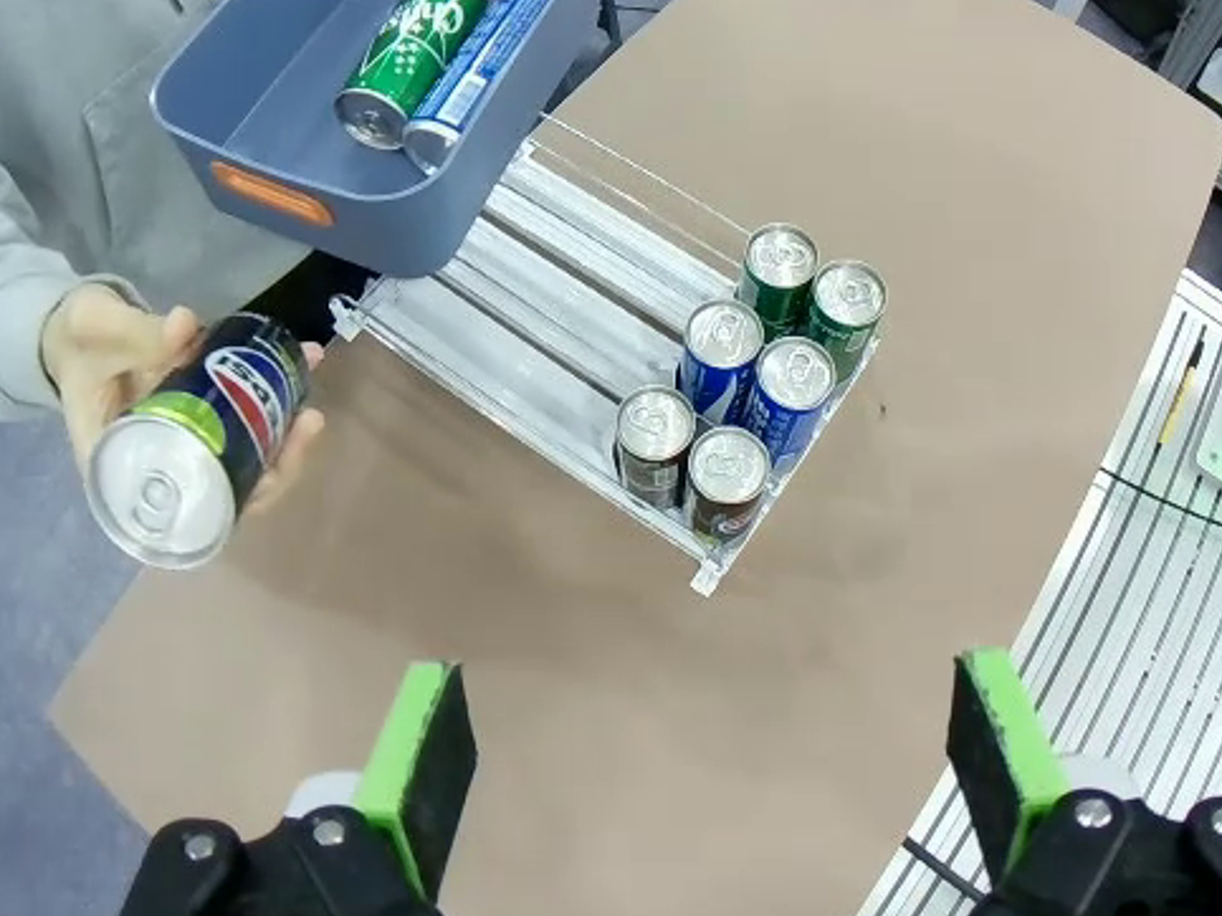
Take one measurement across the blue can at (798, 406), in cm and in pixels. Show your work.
Actual size ≈ 4.6 cm
Edges: (757, 387), (821, 417)
Apparent size = √((821 - 757)² + (417 - 387)²) = 71 px
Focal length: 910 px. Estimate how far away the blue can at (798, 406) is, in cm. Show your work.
Depth = focal length · actual size / apparent size = 910 · 4.6 / 71 = 59.0 cm
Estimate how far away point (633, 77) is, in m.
0.86
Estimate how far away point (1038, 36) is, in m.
0.94
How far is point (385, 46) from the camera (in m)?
0.49
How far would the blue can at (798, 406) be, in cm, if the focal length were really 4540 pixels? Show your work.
Depth = focal length · actual size / apparent size = 4540 · 4.6 / 71 = 294.1 cm
